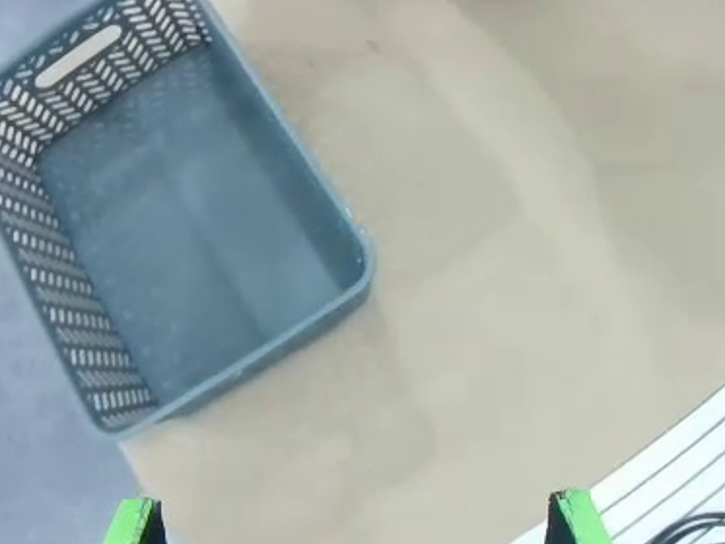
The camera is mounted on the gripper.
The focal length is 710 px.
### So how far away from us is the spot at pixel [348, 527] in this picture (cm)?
Roughly 53.3 cm.

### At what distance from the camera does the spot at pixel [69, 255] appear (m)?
Roughly 0.563 m.

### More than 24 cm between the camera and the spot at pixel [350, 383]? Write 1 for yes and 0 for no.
1

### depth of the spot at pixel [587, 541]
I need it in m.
Roughly 0.112 m.

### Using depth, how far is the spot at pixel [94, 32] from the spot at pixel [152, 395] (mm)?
Roughly 300 mm.

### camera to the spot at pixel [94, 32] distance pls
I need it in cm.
Roughly 51.2 cm.

